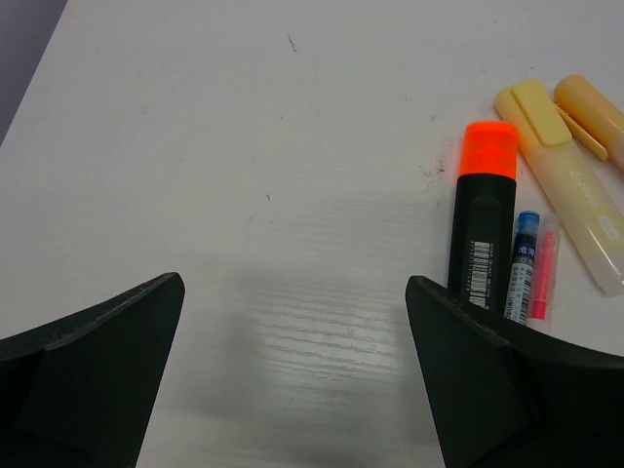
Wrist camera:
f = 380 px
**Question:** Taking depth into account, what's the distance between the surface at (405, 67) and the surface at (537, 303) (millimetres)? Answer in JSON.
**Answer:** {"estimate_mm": 158}

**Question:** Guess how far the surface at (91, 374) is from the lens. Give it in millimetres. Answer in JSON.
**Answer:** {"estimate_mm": 88}

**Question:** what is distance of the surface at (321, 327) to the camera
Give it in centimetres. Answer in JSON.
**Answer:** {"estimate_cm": 18.5}

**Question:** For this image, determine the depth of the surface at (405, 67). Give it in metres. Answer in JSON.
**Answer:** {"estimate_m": 0.237}

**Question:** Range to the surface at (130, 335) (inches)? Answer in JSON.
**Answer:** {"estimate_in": 4.2}

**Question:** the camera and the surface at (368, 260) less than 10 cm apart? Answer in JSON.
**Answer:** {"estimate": false}

